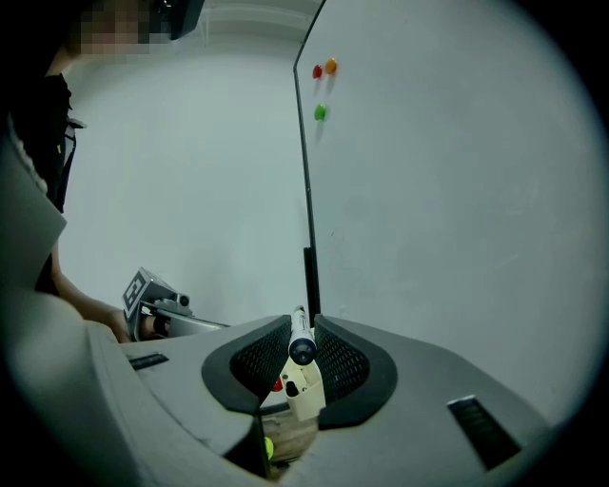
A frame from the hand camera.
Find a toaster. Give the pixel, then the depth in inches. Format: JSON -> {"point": null, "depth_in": null}
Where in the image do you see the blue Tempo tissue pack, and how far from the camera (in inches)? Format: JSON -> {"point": null, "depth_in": null}
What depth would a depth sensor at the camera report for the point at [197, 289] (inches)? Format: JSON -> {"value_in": 21.3}
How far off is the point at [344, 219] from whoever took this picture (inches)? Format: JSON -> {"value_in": 6.6}
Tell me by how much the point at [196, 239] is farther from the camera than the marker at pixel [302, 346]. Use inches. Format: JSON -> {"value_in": 18.5}
